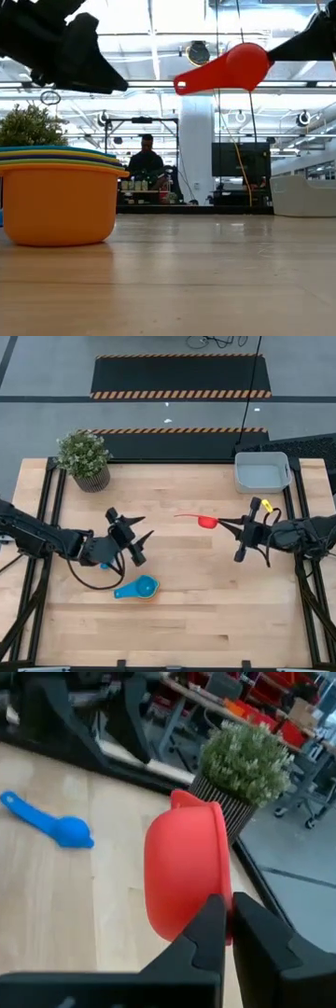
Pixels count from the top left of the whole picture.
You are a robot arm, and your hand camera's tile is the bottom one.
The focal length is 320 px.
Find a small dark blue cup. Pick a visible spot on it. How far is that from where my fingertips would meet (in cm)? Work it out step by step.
Where the fingertips would meet: at (222, 906), depth ≈ 10.9 cm
Small dark blue cup: at (48, 820), depth ≈ 43.8 cm
Forward = object depth - fingertip depth = 43.8 - 10.9 = 32.9 cm
Right of the fingertips ≈ -20.7 cm
Down from the fingertips ≈ -6.1 cm
Total distance = √(forward² + right² + down²) = √(32.9² + (-20.7)² + (-6.1)²) = 39.3 cm
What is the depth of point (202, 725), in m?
3.536
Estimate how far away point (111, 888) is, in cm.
41.0
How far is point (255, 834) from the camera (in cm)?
309.9
